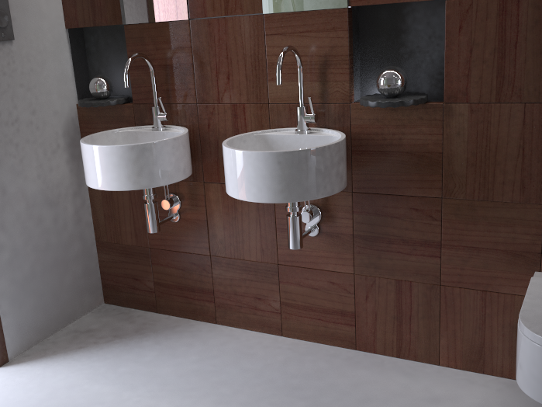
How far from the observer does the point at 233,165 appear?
2.24 metres

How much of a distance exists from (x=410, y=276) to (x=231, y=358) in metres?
0.76

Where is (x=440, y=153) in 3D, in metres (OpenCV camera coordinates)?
(0.56, -0.16, 2.33)

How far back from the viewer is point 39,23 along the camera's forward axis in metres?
2.76

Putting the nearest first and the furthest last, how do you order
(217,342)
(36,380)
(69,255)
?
(36,380), (217,342), (69,255)

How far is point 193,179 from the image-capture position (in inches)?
110

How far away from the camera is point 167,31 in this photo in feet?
8.76

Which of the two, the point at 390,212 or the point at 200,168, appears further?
the point at 200,168

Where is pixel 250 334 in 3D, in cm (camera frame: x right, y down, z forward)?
(-9, 55, 286)

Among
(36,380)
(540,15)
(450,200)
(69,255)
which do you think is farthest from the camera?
(69,255)

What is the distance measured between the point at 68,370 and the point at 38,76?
1.19m

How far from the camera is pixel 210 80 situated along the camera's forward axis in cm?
264

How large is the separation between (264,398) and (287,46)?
1198 mm

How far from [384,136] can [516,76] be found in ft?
1.48

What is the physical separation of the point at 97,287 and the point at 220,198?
2.79 ft

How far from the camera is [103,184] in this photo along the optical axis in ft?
8.14

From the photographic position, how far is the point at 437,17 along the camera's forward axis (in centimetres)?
233

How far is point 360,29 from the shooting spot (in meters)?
2.45

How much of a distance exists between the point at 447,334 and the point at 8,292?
66.9 inches

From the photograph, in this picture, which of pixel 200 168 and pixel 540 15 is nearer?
pixel 540 15

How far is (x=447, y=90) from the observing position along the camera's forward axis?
2262 mm

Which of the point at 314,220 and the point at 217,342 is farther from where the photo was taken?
the point at 217,342

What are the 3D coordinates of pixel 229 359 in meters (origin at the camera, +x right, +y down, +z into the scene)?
(-0.16, 0.61, 2.66)
